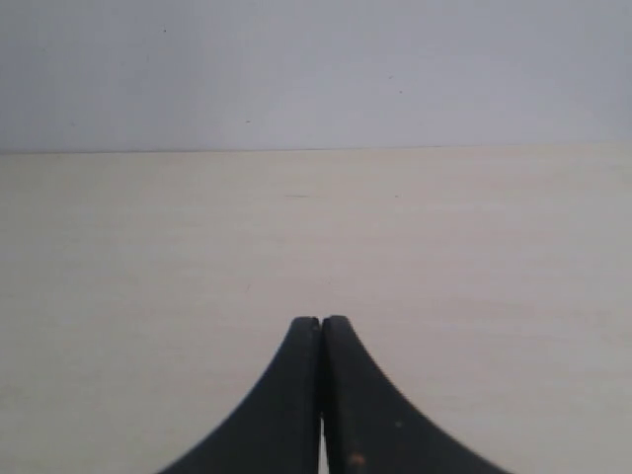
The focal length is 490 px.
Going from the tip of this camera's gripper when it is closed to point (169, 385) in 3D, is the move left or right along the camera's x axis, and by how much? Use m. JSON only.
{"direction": "left", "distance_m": 0.097}

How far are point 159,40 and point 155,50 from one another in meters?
0.014

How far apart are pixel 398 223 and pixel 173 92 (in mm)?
351

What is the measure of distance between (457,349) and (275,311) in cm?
13.8

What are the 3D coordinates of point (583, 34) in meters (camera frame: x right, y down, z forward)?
(0.323, -0.221, 0.592)

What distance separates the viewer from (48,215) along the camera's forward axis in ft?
1.734

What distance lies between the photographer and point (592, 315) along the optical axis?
37.1 cm

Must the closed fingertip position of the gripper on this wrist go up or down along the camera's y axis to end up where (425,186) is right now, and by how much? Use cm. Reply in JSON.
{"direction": "up", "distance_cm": 7.0}

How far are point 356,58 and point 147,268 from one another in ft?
1.183

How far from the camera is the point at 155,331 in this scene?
0.368 m

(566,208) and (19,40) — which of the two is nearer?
(566,208)

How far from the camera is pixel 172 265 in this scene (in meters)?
0.442

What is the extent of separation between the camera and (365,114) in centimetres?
64.3

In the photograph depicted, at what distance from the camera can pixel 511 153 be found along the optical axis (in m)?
0.631

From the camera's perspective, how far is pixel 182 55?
0.616 m

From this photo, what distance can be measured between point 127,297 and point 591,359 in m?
0.350

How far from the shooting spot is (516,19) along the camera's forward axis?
1.922 feet

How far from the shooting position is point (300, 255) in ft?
1.477

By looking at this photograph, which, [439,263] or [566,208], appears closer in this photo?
[439,263]

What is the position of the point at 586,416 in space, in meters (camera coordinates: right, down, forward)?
(0.164, 0.120, 0.296)

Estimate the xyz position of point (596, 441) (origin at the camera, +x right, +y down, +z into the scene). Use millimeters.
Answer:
(162, 129, 281)

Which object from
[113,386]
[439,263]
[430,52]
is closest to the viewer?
[113,386]

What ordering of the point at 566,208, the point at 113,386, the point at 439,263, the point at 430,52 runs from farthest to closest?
the point at 430,52 > the point at 566,208 > the point at 439,263 > the point at 113,386

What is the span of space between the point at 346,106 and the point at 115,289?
37.1cm

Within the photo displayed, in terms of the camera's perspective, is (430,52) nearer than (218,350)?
No

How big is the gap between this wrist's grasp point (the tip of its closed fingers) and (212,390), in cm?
22.4

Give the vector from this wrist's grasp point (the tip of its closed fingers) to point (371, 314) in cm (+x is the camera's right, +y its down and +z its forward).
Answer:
(4.2, 4.1, 25.6)
